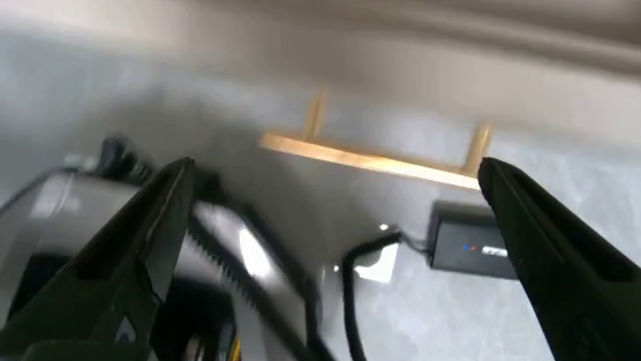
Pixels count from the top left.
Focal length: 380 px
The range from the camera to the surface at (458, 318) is 65.1 centimeters.
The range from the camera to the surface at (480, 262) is 60.7 centimeters.
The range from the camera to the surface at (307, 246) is 66.1 centimeters.
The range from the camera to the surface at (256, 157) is 65.8 centimeters.
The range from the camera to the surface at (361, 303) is 66.1 centimeters.
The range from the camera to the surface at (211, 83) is 66.7 centimeters.
